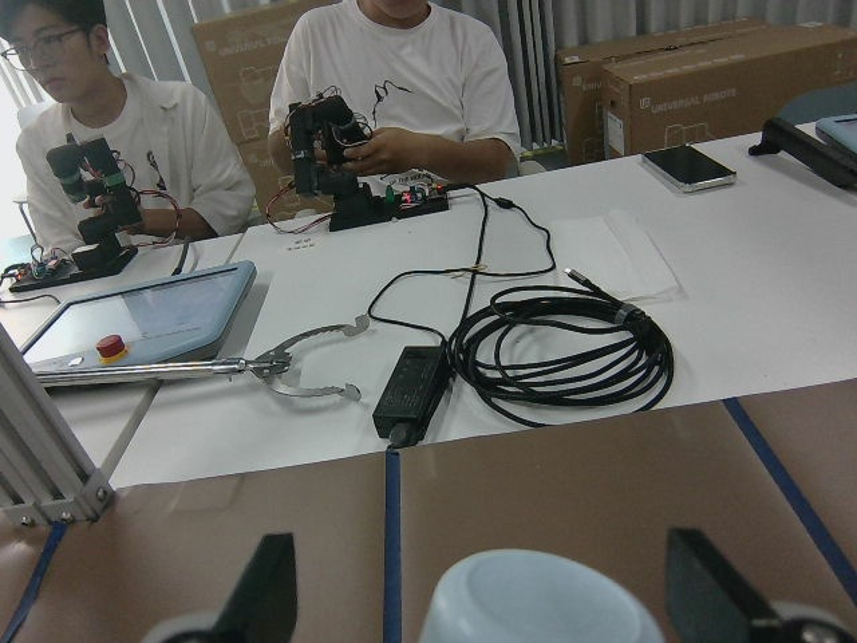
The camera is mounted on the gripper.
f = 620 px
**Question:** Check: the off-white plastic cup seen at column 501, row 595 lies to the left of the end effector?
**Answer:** no

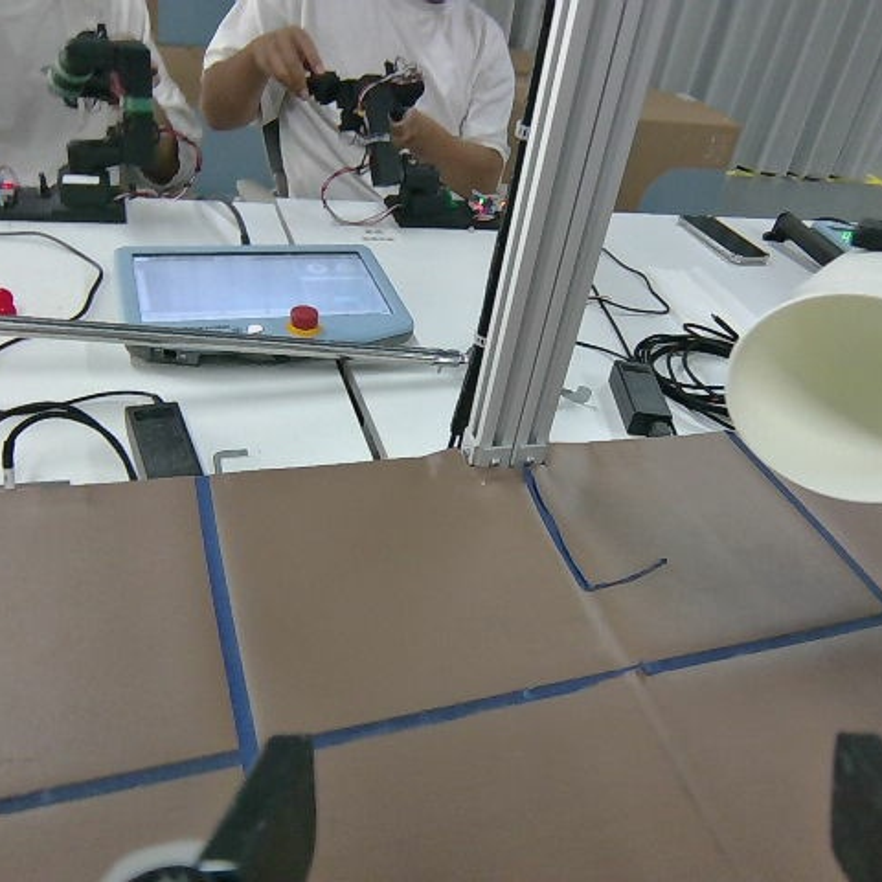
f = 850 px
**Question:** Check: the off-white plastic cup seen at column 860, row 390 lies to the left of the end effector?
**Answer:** no

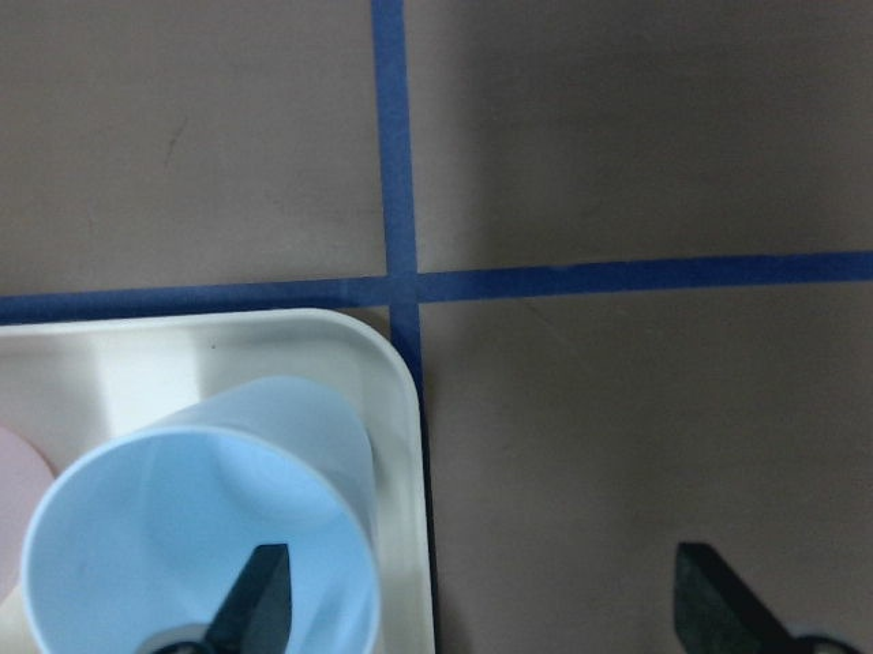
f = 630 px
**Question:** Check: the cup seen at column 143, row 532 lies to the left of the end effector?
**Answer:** yes

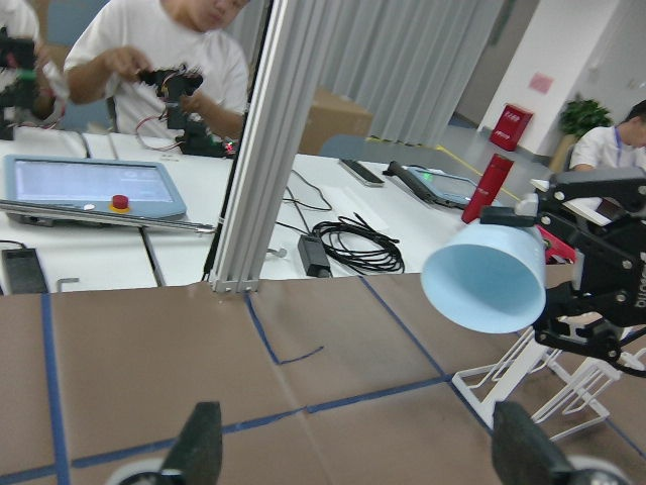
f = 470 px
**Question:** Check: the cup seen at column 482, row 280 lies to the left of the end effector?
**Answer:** no

